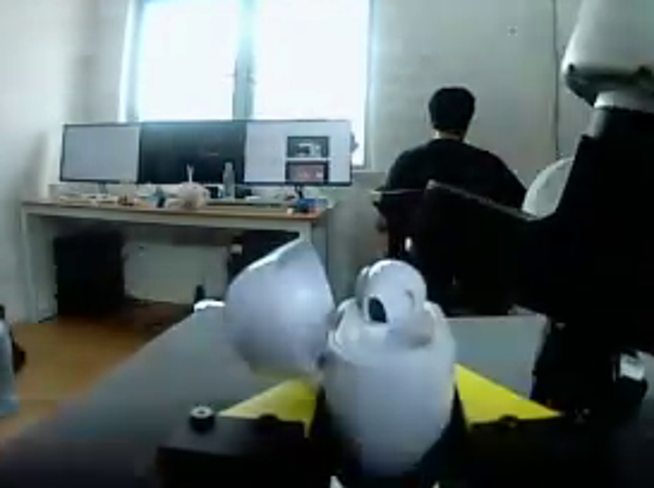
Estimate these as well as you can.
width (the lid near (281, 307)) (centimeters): 2.4
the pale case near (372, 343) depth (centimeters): 9.4
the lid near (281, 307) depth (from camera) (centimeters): 9.9
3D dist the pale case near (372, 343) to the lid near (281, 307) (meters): 0.020
